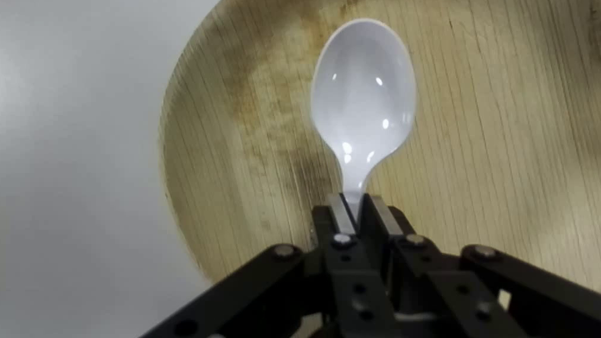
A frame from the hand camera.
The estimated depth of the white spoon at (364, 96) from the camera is 0.169 m.
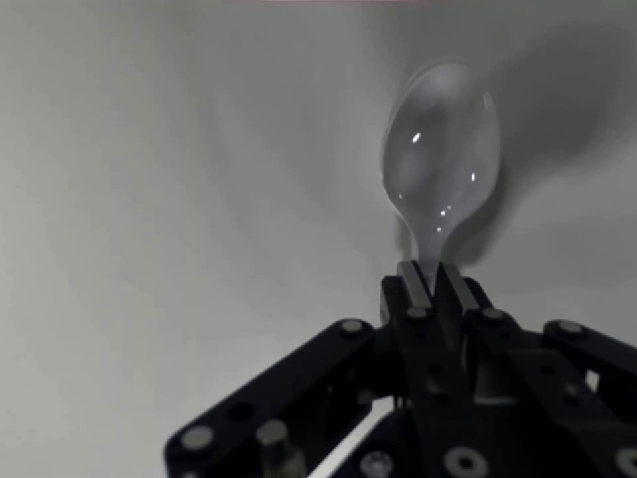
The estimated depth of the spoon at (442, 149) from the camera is 0.156 m.
